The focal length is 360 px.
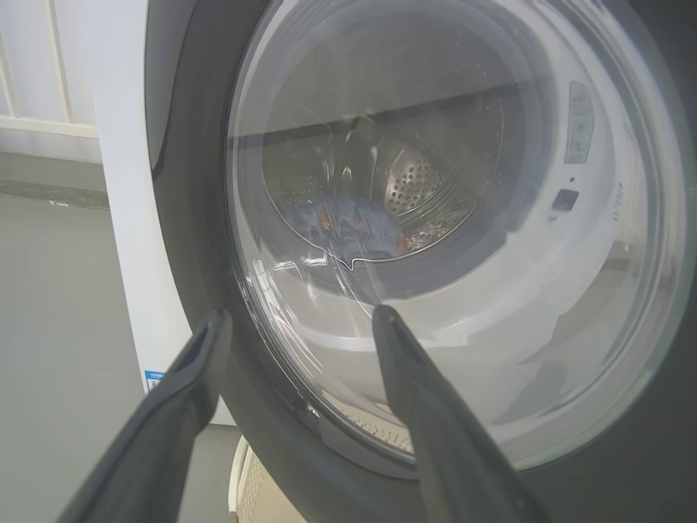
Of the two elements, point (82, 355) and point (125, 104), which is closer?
point (125, 104)

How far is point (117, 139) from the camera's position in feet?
1.055

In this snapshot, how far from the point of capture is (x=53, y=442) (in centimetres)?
48.2

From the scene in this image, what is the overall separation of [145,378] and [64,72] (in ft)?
2.963

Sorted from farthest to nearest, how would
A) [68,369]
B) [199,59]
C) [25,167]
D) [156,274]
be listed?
[25,167] → [68,369] → [156,274] → [199,59]

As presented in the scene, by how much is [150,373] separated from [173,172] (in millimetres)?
329

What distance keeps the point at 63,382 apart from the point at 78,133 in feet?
2.514

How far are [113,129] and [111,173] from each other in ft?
0.150

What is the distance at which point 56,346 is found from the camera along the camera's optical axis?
61.9cm

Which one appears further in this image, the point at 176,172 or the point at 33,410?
the point at 33,410

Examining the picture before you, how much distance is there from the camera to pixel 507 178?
1.291ft

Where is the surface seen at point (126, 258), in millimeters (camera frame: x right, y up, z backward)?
(-254, 2, -382)

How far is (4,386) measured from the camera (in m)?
0.531

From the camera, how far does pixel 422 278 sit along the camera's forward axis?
43.7 cm

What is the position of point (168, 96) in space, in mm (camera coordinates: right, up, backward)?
(-143, 132, -265)

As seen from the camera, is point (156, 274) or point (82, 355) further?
point (82, 355)

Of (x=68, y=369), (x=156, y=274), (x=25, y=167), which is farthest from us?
(x=25, y=167)

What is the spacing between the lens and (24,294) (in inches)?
27.73

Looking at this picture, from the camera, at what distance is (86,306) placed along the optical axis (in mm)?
717

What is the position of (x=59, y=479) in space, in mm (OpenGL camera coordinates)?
(-399, -304, -445)

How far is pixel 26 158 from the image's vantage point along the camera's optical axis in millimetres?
1022

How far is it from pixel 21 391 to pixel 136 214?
456 mm
